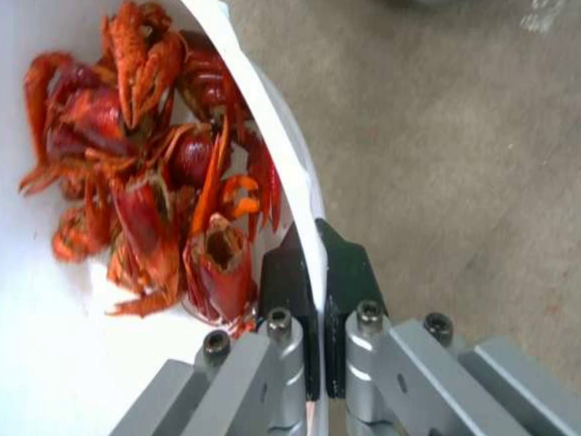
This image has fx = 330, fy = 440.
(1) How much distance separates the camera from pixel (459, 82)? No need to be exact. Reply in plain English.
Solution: Its depth is about 617 millimeters.
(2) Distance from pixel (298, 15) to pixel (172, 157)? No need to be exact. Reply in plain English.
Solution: Around 642 millimeters, point to point.
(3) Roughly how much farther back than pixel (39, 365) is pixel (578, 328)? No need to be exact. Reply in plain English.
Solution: Approximately 397 millimeters.
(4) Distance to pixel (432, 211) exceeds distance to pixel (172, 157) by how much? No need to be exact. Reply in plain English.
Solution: 496 millimeters behind.
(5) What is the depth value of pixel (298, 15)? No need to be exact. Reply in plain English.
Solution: Maybe 713 millimeters.
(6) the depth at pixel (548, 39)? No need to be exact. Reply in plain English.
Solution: The camera is 562 millimeters from pixel (548, 39).
